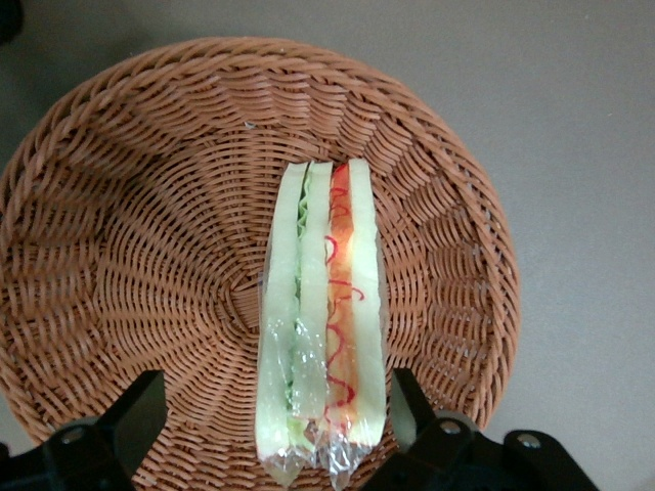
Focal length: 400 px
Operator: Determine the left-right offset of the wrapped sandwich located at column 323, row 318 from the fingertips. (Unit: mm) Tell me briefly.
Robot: Just about 9 millimetres to the right.
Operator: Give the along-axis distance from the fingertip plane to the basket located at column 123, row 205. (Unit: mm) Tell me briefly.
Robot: 90 millimetres.
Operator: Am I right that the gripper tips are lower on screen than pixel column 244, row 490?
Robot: No.
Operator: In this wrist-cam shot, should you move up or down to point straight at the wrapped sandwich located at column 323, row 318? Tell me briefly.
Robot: Should be up.
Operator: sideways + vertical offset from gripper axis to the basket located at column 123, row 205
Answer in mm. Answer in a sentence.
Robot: Shift 113 millimetres to the left and 66 millimetres up.
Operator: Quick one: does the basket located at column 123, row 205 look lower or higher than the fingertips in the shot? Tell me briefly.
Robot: The basket located at column 123, row 205 is higher in the shot.
